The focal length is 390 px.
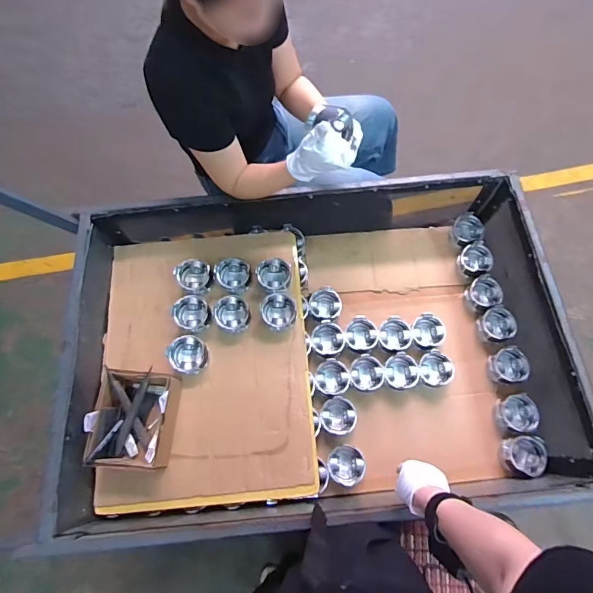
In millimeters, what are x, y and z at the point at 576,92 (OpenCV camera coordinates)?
(1465, -1068, 2053)

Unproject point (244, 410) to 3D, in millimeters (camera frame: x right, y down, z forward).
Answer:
(-125, 271, 937)

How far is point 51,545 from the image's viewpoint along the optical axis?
0.713 meters

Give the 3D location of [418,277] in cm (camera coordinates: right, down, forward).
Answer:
(35.4, -5.4, 114.2)

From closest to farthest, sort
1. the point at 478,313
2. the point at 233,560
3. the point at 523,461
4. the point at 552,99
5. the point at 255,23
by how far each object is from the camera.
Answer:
the point at 255,23 < the point at 523,461 < the point at 478,313 < the point at 233,560 < the point at 552,99

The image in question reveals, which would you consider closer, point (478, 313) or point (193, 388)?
point (193, 388)

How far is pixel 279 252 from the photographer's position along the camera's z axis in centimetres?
107.8

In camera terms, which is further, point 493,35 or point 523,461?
point 493,35

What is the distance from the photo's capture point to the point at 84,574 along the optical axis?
49.37 inches

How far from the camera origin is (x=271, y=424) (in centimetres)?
91.9

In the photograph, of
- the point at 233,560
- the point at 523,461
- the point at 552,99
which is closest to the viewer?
the point at 523,461

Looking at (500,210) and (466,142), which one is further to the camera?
(466,142)

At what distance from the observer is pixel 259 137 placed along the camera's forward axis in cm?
101.4

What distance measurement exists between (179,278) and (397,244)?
2.058 ft

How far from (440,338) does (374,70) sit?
1713 millimetres

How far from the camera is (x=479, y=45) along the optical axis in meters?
2.157

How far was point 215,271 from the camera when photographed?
100.5 cm

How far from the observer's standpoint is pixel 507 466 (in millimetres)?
927

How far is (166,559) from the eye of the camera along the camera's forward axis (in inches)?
49.43

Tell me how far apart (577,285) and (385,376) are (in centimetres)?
123.9

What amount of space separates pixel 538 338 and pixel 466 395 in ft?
0.734

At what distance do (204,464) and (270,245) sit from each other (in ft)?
1.880

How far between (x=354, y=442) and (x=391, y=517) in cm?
28.2
